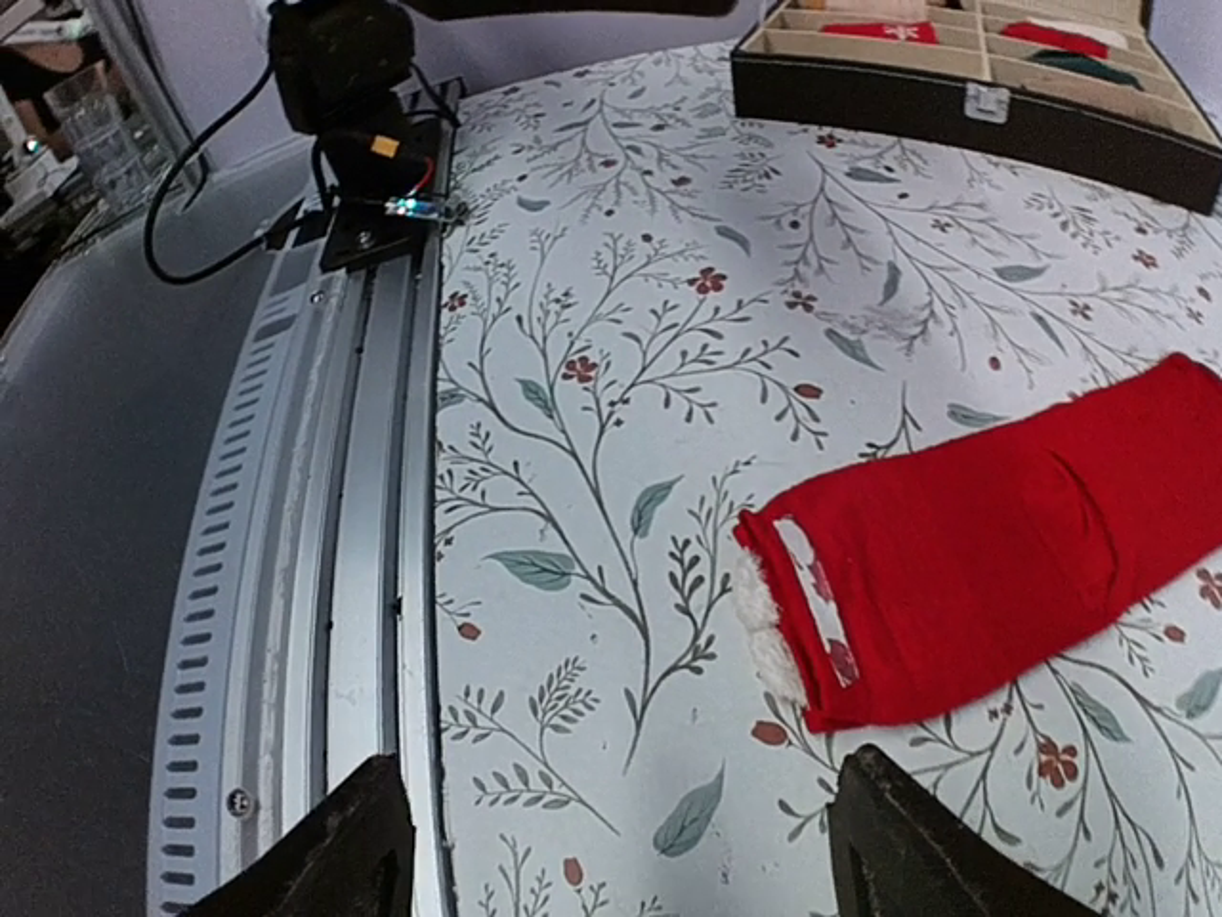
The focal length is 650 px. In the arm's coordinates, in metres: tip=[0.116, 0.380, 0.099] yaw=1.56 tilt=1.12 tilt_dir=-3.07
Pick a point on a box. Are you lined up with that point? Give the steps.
Box: pixel (969, 90)
Where the gripper would land if it went straight down: (676, 834)
Error right in the image: about 0.214 m
Error up in the image: about 0.346 m
Image right, in the arm's axes = (cos(yaw), sin(yaw)) = (cos(1.56), sin(1.56)) = (0.011, 1.000)
Image up, in the arm's axes = (-sin(yaw), cos(yaw)) = (-1.000, 0.011)
Move = error right * image right + error up * image up = 0.214 * (0.011, 1.000) + 0.346 * (-1.000, 0.011) = (-0.344, 0.218) m
Target = tip + move = (0.116, 0.380) + (-0.344, 0.218) = (-0.228, 0.598) m
Distance to move = sqrt((-0.344)^2 + 0.218^2) = 0.407 m
Lined up (within 0.02 m)? 0.407 >= 0.02, so no
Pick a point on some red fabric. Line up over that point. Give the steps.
Red fabric: pixel (982, 553)
Where the gripper would land if it went straight down: (676, 834)
Error right in the image: about 0.106 m
Error up in the image: about 0.073 m
Image right, in the arm's axes = (cos(yaw), sin(yaw)) = (cos(1.56), sin(1.56)) = (0.011, 1.000)
Image up, in the arm's axes = (-sin(yaw), cos(yaw)) = (-1.000, 0.011)
Move = error right * image right + error up * image up = 0.106 * (0.011, 1.000) + 0.073 * (-1.000, 0.011) = (-0.072, 0.107) m
Target = tip + move = (0.116, 0.380) + (-0.072, 0.107) = (0.044, 0.487) m
Distance to move = sqrt((-0.072)^2 + 0.107^2) = 0.129 m
Lined up to begin with (within 0.02 m)? 0.129 >= 0.02, so no
